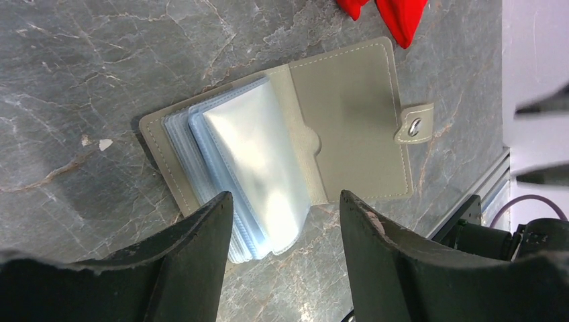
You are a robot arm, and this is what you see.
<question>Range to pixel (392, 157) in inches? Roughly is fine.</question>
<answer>7</answer>
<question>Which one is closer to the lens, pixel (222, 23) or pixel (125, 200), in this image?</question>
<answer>pixel (125, 200)</answer>
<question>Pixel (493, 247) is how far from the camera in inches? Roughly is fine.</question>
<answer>14</answer>
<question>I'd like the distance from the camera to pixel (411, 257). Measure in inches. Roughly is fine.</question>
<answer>3</answer>
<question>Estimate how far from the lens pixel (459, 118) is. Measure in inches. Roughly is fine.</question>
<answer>16</answer>
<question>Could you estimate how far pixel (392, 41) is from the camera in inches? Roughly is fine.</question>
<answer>11</answer>
